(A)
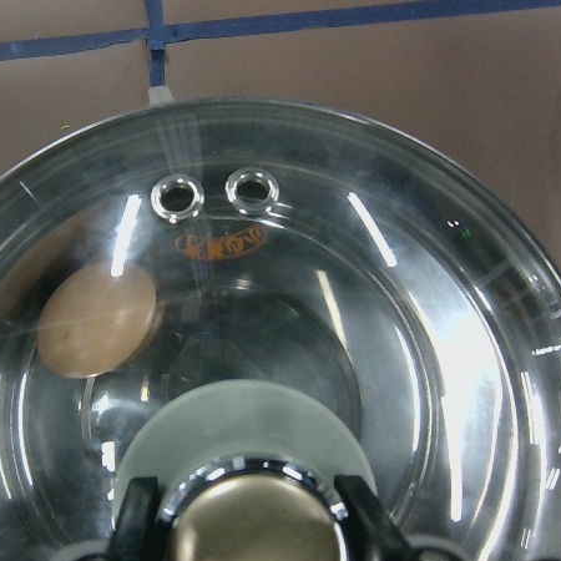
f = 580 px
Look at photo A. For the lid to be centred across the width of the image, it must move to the right.
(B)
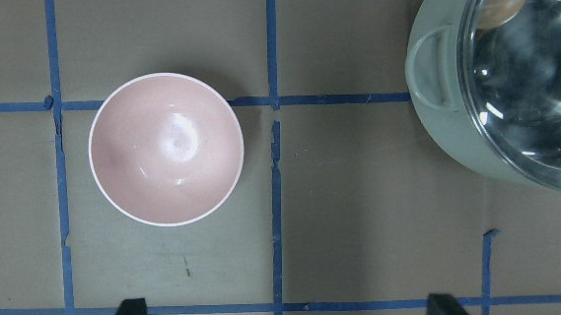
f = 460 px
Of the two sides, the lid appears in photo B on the right.
